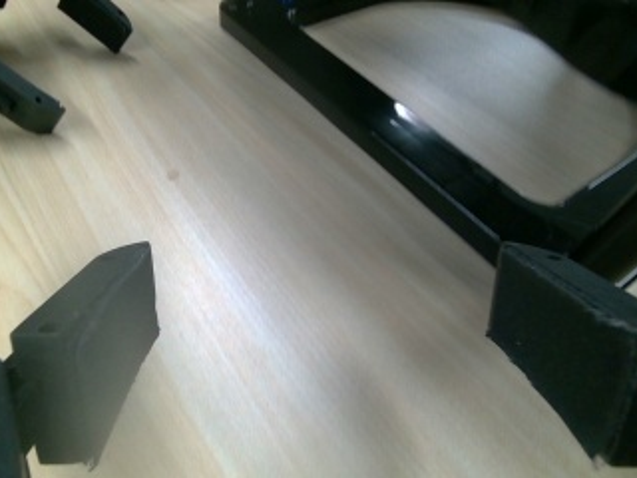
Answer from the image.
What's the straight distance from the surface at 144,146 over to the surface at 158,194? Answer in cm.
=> 3.4 cm
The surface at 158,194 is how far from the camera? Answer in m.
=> 0.189 m
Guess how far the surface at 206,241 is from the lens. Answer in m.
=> 0.175 m
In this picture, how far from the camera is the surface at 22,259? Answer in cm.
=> 16.3 cm
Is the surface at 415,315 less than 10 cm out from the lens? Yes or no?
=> no
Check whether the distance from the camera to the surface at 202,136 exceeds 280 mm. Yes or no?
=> no
